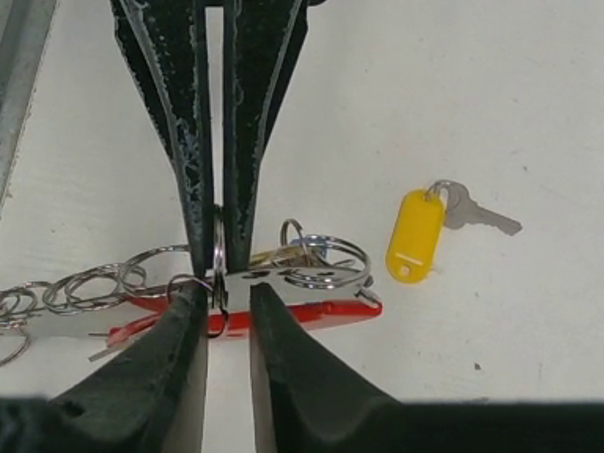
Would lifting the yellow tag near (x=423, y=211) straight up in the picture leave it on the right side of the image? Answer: yes
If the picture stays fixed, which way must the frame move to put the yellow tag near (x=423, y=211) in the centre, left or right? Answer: right
